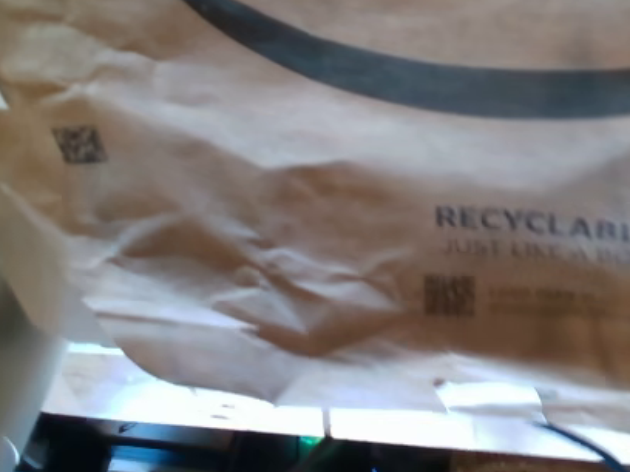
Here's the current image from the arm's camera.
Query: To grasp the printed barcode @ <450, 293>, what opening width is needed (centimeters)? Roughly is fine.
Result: 2 centimeters
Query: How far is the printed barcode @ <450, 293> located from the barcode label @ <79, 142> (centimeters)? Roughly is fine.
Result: 17 centimeters
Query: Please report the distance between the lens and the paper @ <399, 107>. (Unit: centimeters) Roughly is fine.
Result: 34 centimeters
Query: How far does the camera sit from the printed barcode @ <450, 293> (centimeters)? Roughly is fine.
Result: 42 centimeters
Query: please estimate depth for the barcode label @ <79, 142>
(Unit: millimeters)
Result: 380 millimeters
